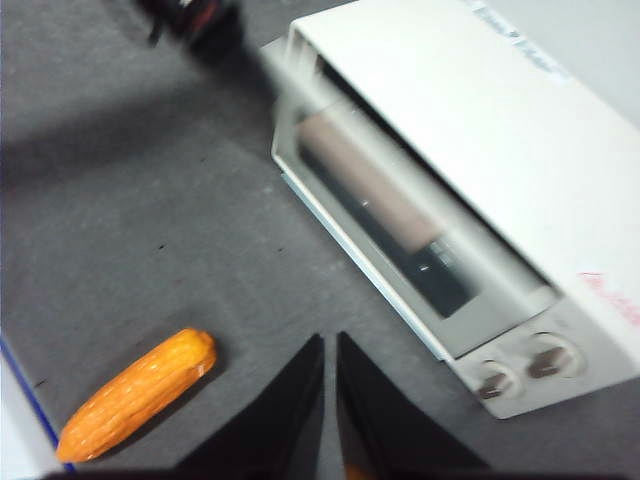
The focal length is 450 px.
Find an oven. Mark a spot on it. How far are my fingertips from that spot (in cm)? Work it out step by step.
Where the fingertips would meet: pixel (331, 346), depth ~ 12.3 cm
Oven: pixel (450, 111), depth ~ 35.5 cm
Ahead = object depth - fingertip depth = 35.5 - 12.3 = 23.2 cm
Right of the fingertips ~ 9.5 cm
Down from the fingertips ~ -13.0 cm
Straight-line distance = sqrt(ahead**2 + right**2 + down**2) = sqrt(23.2**2 + 9.5**2 + (-13.0)**2) = 28.2 cm
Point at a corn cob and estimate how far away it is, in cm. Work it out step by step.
Pixel: (135, 393)
Edge pixels: (117, 375), (151, 418)
Span in the image = sqrt((151 - 117)**2 + (418 - 375)**2) = 55 px
Physical span ~ 4.3 cm
Distance from the camera = focal length * physical span / span in the image = 450 * 4.3 / 55 = 35.2 cm
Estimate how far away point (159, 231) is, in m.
0.47
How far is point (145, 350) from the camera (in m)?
0.41
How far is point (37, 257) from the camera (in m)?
0.43
